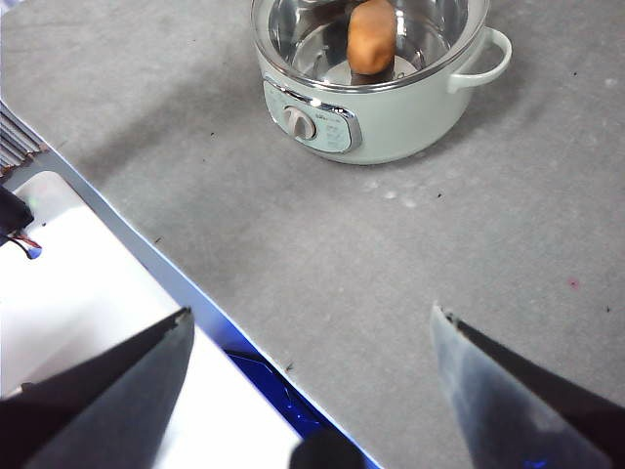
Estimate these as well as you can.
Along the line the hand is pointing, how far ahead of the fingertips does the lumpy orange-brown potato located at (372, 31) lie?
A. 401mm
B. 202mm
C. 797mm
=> A.
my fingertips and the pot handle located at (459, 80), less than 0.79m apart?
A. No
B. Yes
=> B.
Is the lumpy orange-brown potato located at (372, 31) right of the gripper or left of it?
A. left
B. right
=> B.
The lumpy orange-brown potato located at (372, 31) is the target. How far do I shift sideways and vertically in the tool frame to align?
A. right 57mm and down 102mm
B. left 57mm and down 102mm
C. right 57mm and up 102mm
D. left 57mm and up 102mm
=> C.
